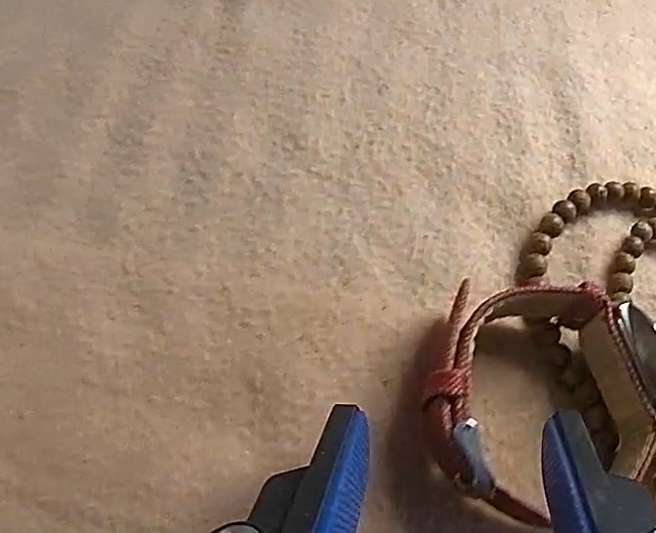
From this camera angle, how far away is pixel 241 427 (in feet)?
0.441

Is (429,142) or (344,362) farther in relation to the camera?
(429,142)

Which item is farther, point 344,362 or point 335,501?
point 344,362

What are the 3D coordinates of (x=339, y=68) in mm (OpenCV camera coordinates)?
(2, -58, 175)

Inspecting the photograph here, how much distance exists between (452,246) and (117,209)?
87mm

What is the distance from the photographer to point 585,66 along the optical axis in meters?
0.189

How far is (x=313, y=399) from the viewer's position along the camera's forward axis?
0.138 m

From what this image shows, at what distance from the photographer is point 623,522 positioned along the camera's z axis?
76 mm

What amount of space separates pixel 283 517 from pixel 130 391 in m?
0.062

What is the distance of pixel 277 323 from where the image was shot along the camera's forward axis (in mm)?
144

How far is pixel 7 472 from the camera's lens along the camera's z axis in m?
0.123

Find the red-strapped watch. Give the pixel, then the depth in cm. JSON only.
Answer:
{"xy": [547, 397], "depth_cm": 14.4}

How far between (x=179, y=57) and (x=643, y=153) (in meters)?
0.149

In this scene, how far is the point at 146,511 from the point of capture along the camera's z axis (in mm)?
125

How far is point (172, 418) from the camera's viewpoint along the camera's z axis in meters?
0.133

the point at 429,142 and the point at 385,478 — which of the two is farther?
the point at 429,142

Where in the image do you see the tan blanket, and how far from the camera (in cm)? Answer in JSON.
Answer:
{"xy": [100, 90], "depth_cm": 16.2}

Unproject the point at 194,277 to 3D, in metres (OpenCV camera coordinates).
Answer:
(-0.033, 0.003, 0.146)

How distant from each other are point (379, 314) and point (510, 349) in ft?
0.113
